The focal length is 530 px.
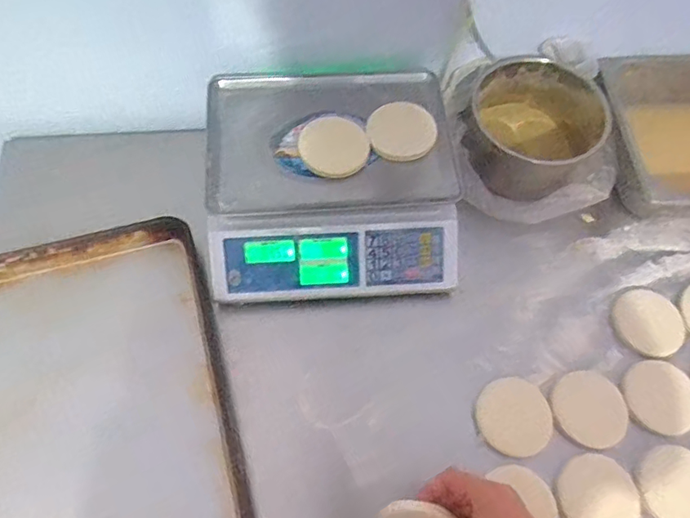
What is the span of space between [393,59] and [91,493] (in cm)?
71.2

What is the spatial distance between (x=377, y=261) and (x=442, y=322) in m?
0.13

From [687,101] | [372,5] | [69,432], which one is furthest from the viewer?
[687,101]

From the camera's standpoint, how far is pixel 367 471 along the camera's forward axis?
2.253ft

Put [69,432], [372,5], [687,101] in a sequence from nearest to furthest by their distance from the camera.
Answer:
[69,432], [372,5], [687,101]

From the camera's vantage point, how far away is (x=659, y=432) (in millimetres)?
683

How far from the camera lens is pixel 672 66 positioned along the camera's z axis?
98.3cm

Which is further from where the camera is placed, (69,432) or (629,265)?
(629,265)

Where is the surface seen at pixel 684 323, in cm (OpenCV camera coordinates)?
(47.3, 8.9, 74.0)

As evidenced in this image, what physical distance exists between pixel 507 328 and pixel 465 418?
141 mm

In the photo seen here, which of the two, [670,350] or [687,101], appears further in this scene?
[687,101]

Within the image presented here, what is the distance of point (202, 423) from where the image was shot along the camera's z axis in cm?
68.0

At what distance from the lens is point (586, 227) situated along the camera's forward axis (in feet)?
2.68

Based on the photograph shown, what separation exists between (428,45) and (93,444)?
2.288 ft

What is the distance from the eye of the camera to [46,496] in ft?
2.10

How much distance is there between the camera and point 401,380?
707 mm

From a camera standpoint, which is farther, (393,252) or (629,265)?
(629,265)

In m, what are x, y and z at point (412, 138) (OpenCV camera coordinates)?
(0.093, -0.165, 0.726)

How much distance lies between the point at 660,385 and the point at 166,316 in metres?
0.67

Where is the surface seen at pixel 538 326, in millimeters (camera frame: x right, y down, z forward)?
(272, 95, 747)

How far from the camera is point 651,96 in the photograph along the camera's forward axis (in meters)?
1.10

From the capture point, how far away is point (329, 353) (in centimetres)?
72.1

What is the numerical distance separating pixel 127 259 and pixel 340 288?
0.990 feet
